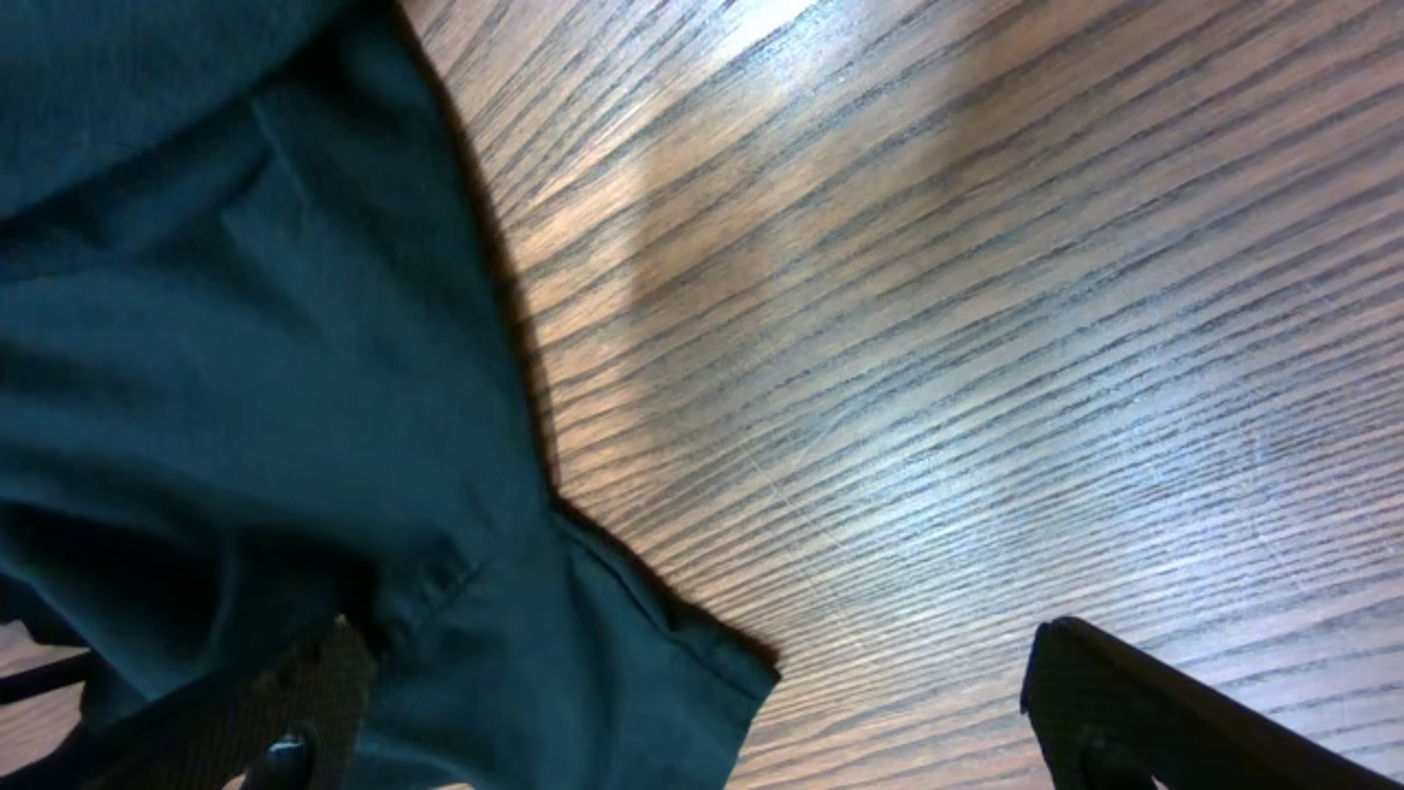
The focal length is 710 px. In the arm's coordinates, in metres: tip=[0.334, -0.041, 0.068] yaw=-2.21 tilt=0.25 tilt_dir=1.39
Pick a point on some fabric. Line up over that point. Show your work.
Fabric: at (270, 464)
Where the gripper would land: (775, 379)
Offset right in the picture: about -0.136 m
Offset up in the picture: about -0.040 m
Picture right, in the arm's axes = (cos(yaw), sin(yaw)) = (cos(-2.21), sin(-2.21)) = (-0.597, -0.803)
Picture up, in the arm's axes = (-sin(yaw), cos(yaw)) = (0.803, -0.597)
Move = offset right * picture right + offset up * picture up = -0.136 * (-0.597, -0.803) + (-0.040) * (0.803, -0.597) = (0.049, 0.133) m
New position = tip + move = (0.334, -0.041) + (0.049, 0.133) = (0.383, 0.092) m
Distance to move = sqrt(0.049^2 + 0.133^2) = 0.142 m
Lined up already (within 0.02 m)? 0.142 >= 0.02, so no
